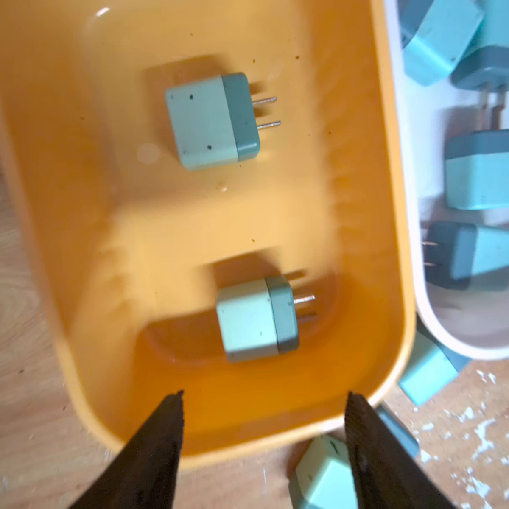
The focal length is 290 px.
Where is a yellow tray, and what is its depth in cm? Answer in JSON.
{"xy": [141, 232], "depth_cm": 18.1}
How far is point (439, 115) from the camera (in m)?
0.198
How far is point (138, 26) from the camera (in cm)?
16.7
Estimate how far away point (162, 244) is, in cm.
18.4
